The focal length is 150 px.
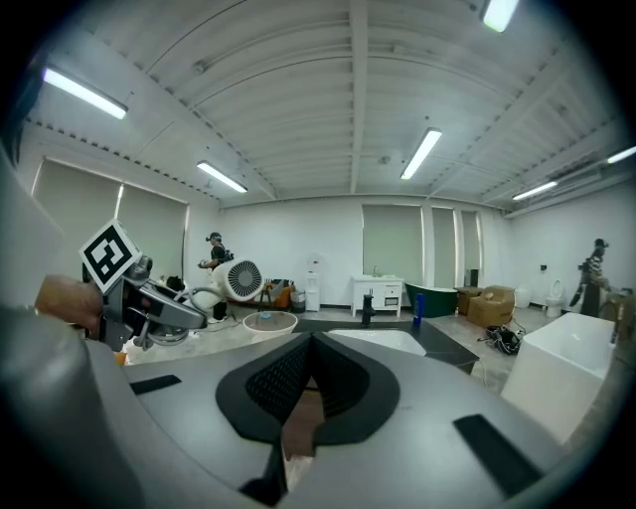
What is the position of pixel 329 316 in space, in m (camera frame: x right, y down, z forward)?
(0.280, 1.131, 2.791)

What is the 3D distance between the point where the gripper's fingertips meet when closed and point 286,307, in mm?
3144

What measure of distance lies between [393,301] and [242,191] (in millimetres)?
3568

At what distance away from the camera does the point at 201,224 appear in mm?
3247

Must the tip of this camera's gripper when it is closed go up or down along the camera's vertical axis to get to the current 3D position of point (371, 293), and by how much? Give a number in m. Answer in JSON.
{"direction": "down", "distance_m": 0.630}

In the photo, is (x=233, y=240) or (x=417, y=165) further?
(x=233, y=240)

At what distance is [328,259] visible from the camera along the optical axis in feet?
10.875

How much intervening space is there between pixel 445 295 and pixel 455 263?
3.919 feet

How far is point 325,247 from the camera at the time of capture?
3331 millimetres

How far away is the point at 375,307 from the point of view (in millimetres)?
2728

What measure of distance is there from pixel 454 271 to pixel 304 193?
13.285ft

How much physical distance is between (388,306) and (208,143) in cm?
402.9

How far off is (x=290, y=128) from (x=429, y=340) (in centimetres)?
241.3

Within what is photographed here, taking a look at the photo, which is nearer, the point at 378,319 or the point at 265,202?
the point at 378,319

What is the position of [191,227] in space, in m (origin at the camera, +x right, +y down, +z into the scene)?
(-2.967, -0.746, 2.985)

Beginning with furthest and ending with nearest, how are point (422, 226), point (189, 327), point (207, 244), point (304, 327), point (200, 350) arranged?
point (207, 244) > point (422, 226) > point (200, 350) > point (304, 327) > point (189, 327)

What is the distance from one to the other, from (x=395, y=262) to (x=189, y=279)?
483.7 cm

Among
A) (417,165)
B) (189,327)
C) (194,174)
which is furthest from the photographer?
(194,174)

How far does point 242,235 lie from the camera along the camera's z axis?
11.954 ft

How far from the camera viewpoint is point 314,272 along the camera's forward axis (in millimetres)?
3127

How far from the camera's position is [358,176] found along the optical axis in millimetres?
2677

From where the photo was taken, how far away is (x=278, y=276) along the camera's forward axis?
348.8 cm

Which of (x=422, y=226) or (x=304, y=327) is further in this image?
(x=422, y=226)

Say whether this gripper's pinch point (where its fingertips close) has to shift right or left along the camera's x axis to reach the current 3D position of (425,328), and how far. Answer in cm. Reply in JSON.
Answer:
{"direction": "right", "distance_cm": 61.2}

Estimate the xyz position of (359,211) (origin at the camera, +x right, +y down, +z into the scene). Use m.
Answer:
(1.000, -1.059, 3.237)

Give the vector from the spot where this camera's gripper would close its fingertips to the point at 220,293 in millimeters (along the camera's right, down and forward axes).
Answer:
(-153, 7, 120)

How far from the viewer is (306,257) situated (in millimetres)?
3392
